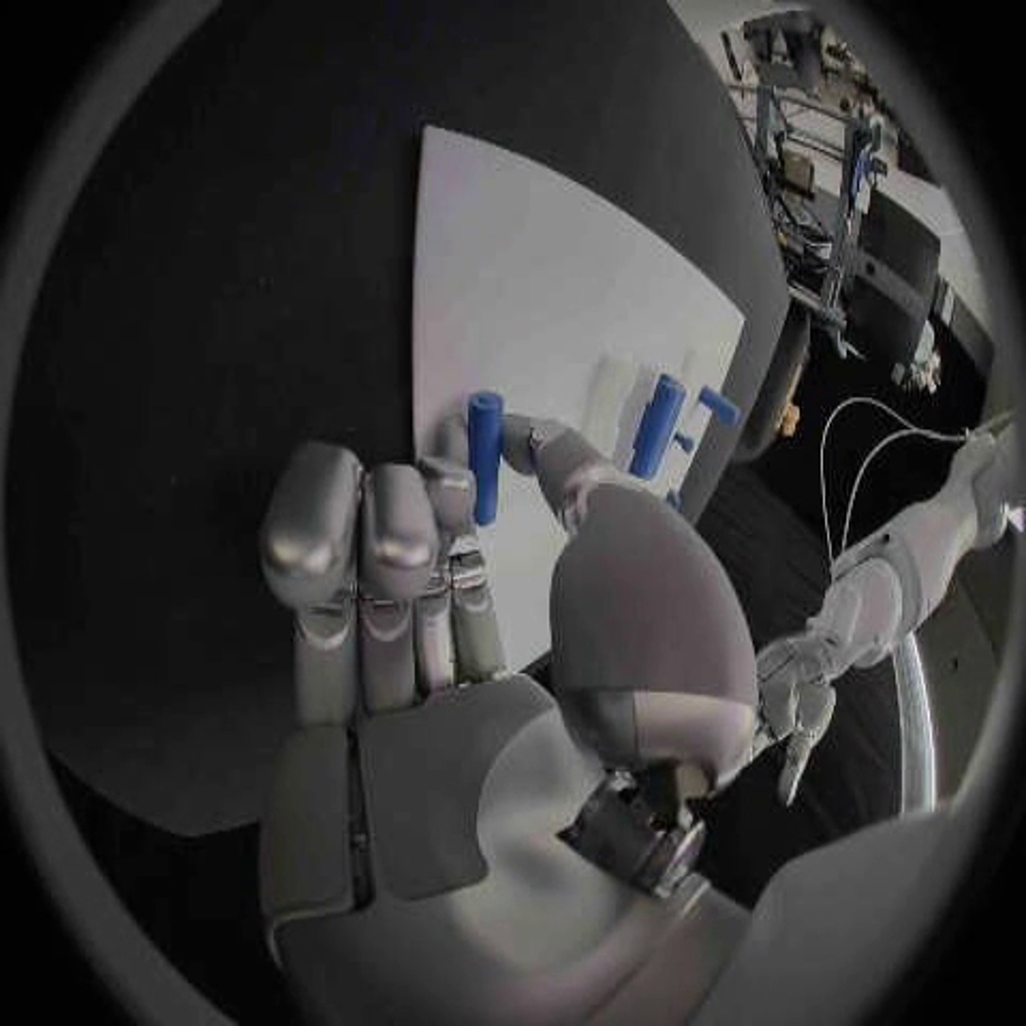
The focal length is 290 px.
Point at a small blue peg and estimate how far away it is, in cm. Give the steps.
Position in the image: (486, 458)
Endpoints: (486, 392), (486, 526)
Size in the image = 526 - 392 = 134 px
True size ≈ 5.6 cm
Depth = focal length * true size / size in the image = 290 * 5.6 / 134 = 12.1 cm
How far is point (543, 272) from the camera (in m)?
0.106
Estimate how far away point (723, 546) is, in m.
1.305
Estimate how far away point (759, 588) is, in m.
1.132
